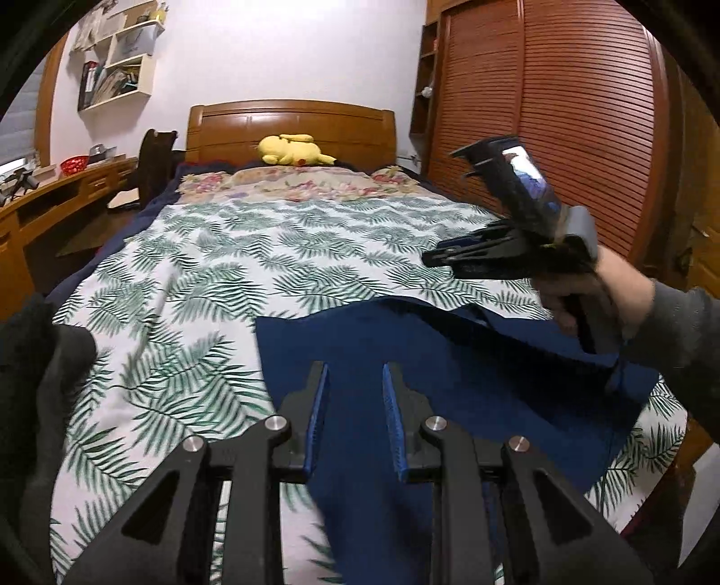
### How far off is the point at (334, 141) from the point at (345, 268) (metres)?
Just about 1.496m.

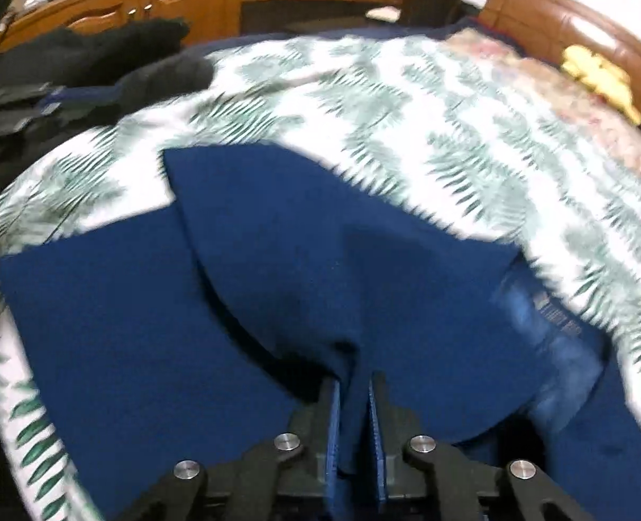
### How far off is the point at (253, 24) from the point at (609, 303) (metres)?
Just about 1.403m.

